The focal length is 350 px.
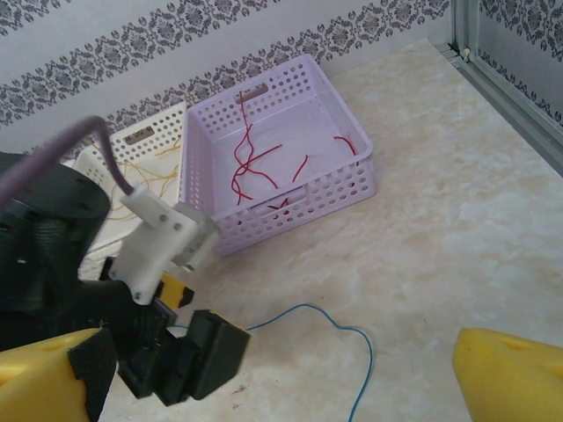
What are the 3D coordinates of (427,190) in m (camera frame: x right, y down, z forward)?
(0.183, -0.031, 0.431)

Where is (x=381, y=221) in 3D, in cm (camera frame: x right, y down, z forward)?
(12.2, 0.9, 42.5)

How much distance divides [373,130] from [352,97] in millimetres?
119

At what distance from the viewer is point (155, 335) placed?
0.231 metres

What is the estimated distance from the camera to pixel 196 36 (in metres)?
0.643

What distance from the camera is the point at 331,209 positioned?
456 mm

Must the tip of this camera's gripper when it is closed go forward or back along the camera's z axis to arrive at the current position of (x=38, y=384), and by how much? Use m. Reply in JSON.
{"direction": "back", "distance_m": 0.026}

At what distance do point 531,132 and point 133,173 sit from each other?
0.708 m

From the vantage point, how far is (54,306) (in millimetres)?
176

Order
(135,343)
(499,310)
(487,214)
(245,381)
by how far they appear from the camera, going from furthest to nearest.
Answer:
(487,214) > (245,381) > (499,310) > (135,343)

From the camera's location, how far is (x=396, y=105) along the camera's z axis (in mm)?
566

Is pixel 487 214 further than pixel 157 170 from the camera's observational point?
No

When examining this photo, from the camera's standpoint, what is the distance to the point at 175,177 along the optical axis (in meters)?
0.668

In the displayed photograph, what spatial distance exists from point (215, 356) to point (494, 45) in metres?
0.656

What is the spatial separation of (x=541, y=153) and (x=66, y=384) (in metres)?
0.523

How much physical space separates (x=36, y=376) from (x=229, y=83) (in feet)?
2.333

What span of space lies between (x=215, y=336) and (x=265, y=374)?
0.475 feet

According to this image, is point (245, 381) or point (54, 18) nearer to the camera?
point (245, 381)

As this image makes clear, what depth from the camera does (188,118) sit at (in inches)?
25.26

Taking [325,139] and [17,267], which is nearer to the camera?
[17,267]

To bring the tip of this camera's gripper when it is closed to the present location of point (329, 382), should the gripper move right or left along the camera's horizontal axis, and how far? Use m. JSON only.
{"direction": "right", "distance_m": 0.045}

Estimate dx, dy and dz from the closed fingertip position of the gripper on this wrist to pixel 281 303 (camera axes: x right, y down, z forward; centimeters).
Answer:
(-0.1, 6.8, 30.9)

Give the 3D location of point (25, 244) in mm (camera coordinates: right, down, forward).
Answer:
(-116, 14, 155)

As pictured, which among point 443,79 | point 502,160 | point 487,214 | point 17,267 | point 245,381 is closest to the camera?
point 17,267

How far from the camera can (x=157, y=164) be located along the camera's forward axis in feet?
2.381

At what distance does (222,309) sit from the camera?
427mm

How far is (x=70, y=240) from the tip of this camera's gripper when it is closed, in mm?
125
